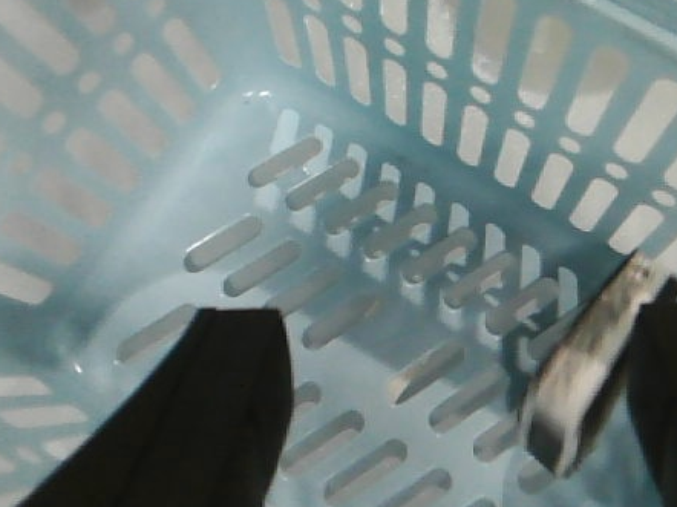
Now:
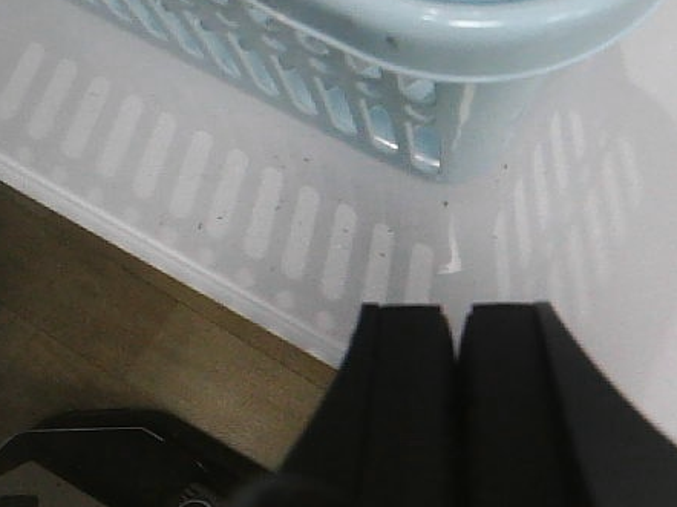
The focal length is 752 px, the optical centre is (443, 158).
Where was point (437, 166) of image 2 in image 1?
out of view
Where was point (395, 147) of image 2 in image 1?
out of view
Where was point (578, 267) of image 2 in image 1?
out of view
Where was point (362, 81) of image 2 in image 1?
out of view
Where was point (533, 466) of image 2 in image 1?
on the gripper
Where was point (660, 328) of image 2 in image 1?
out of view
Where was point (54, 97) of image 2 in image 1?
out of view
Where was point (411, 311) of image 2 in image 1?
on the gripper
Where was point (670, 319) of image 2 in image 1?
out of view
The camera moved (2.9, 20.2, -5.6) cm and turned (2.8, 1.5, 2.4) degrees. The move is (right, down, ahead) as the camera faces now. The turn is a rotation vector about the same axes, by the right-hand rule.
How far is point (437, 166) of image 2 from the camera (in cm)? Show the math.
Same point in image 1: out of view, so can't triangulate
Depth by eye ≈ 32.7 cm
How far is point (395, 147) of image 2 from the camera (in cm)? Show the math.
Same point in image 1: out of view, so can't triangulate
Depth by eye ≈ 32.8 cm
